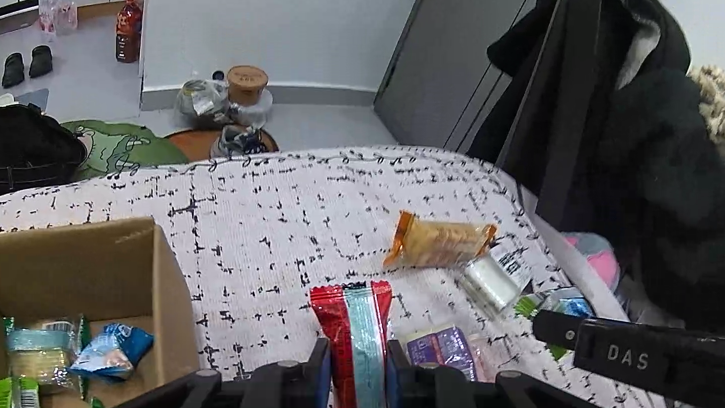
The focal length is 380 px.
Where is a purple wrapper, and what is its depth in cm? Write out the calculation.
Location: (438, 346)
Edges: (413, 339), (473, 356)
Apparent size = sqrt((473 - 413)^2 + (356 - 339)^2) = 62 px
Real size ≈ 4.6 cm
Distance from the camera = focal length * real size / apparent size = 380 * 4.6 / 62 = 28.2 cm
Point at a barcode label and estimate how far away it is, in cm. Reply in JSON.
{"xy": [511, 263], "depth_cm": 33.9}
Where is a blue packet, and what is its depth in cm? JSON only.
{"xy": [113, 350], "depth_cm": 18.5}
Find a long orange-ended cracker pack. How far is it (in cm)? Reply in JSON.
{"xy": [438, 239], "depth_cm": 30.2}
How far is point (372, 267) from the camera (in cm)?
32.5
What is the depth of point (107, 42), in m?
1.264
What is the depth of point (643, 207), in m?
0.326
